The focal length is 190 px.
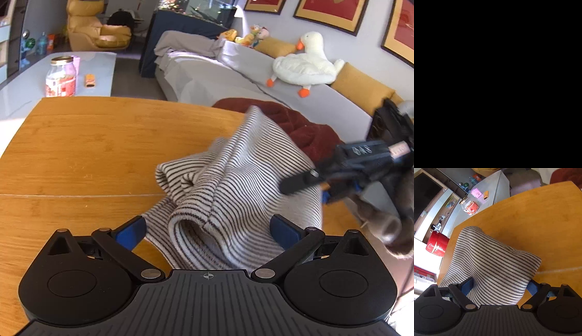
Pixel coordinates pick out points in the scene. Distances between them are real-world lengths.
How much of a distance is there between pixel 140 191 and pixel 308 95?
1.198m

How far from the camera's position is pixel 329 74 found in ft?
3.155

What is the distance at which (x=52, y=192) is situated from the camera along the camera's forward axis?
153 millimetres

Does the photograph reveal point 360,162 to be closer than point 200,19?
Yes

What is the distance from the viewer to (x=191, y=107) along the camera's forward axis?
0.419 meters

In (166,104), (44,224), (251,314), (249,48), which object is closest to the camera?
(251,314)

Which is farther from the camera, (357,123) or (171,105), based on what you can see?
(357,123)

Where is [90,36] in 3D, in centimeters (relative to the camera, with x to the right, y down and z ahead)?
(-121.8, -140.1, 136.3)

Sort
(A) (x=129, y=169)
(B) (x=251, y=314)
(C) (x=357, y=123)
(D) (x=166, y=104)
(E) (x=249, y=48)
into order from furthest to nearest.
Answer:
(E) (x=249, y=48) → (C) (x=357, y=123) → (D) (x=166, y=104) → (A) (x=129, y=169) → (B) (x=251, y=314)

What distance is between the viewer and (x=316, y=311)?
0.038m

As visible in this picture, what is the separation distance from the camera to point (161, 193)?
210mm

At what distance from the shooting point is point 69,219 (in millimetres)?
143

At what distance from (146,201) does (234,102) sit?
66.1cm

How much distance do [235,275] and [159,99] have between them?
1820 mm

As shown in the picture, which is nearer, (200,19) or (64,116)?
(64,116)

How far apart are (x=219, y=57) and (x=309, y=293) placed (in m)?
2.211

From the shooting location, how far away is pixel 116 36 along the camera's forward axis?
5.517 feet

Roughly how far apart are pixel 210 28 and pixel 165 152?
2.383 meters

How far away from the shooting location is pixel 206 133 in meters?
0.348

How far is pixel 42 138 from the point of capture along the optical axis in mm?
199

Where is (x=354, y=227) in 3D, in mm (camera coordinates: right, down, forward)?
(284, 109, 283)

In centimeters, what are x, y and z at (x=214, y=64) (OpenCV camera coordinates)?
(6.2, -87.2, 142.7)

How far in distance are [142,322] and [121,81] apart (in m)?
2.201
